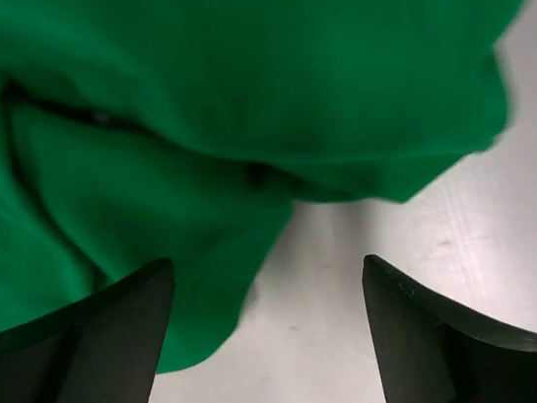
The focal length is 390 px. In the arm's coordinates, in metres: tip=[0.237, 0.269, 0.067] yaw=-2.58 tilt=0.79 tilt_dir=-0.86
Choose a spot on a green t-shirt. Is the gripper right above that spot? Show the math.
Green t-shirt: pixel (245, 95)
Going straight down, the gripper lands at: (284, 246)
Offset right in the picture ≈ -0.008 m
Offset up in the picture ≈ 0.065 m
Picture right, in the arm's axes = (cos(yaw), sin(yaw)) = (cos(-2.58), sin(-2.58)) = (-0.846, -0.533)
Picture up, in the arm's axes = (-sin(yaw), cos(yaw)) = (0.533, -0.846)
Move = offset right * picture right + offset up * picture up = -0.008 * (-0.846, -0.533) + 0.065 * (0.533, -0.846) = (0.041, -0.051) m
Goal = tip + move = (0.237, 0.269) + (0.041, -0.051) = (0.278, 0.218) m
Distance to move = sqrt(0.041^2 + (-0.051)^2) = 0.065 m
Lined up (within 0.02 m)? 0.065 >= 0.02, so no
